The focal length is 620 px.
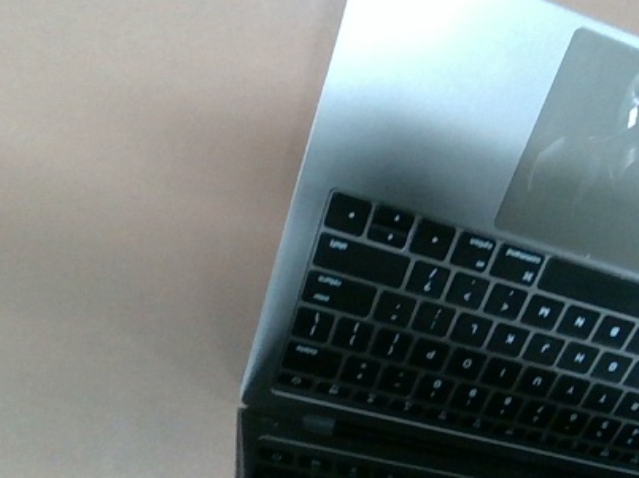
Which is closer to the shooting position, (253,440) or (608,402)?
(253,440)

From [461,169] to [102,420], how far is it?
0.212 meters

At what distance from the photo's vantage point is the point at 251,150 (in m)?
0.258

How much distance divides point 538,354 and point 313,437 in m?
0.118

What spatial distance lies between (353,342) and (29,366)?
154 millimetres

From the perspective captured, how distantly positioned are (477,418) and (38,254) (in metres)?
0.218

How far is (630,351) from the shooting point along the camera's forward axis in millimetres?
282

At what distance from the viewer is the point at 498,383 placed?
0.290 metres

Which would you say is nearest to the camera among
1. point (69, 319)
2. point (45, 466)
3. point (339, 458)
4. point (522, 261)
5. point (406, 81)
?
point (339, 458)

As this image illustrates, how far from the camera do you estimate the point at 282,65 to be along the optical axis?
246mm

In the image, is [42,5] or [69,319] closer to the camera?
[42,5]

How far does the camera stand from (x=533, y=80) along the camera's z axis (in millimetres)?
239

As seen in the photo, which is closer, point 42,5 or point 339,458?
point 339,458

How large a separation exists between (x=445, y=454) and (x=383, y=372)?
58 mm

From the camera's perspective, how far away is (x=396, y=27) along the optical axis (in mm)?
235

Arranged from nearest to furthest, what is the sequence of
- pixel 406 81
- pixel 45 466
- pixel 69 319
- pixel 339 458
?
pixel 339 458 → pixel 406 81 → pixel 69 319 → pixel 45 466

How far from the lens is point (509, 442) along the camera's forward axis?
30.4cm

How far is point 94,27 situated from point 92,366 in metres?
0.150

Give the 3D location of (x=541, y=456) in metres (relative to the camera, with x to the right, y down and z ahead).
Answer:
(0.118, 0.115, 0.308)

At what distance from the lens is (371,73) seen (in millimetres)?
241

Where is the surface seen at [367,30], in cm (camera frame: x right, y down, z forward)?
(1.9, -7.6, 23.6)

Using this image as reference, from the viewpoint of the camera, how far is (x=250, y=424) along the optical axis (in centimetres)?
25.0

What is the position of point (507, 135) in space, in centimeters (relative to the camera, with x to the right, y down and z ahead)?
(7.6, -4.1, 24.6)
